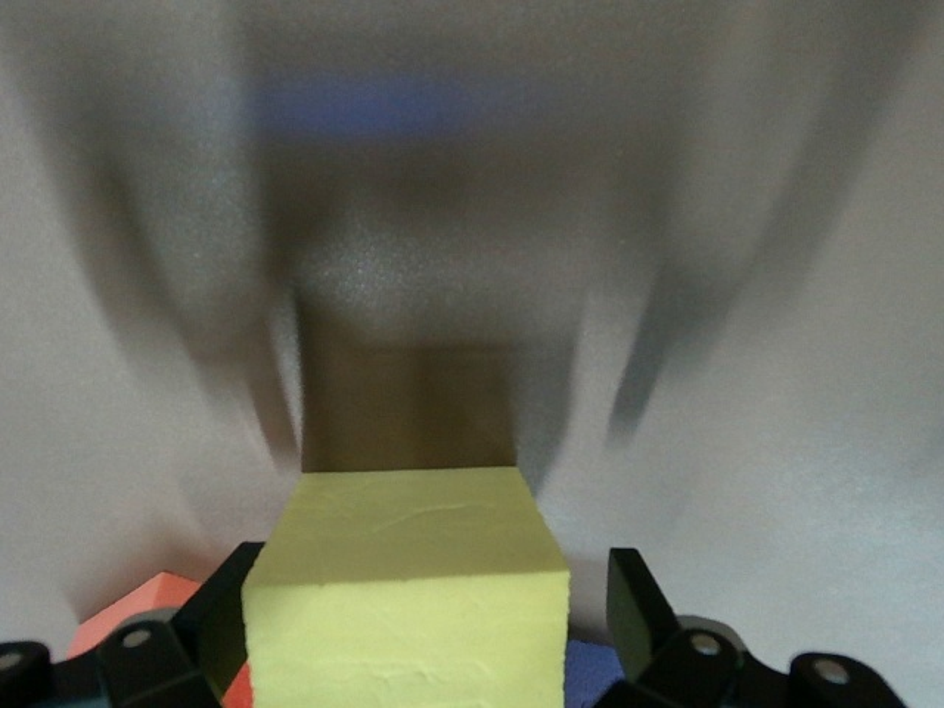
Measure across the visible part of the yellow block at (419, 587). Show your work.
Real span ≈ 6.3 cm
Edge pixels: (244, 587), (567, 587)
Span in pixels = 567 - 244 = 323 px
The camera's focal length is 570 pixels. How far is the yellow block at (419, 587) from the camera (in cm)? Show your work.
Depth = focal length * real span / span in pixels = 570 * 6.3 / 323 = 11.1 cm
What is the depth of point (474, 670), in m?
0.12
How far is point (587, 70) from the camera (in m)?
0.10
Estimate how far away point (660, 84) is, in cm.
10.1
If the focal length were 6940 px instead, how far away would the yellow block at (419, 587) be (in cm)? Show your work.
Depth = focal length * real span / span in pixels = 6940 * 6.3 / 323 = 135.4 cm
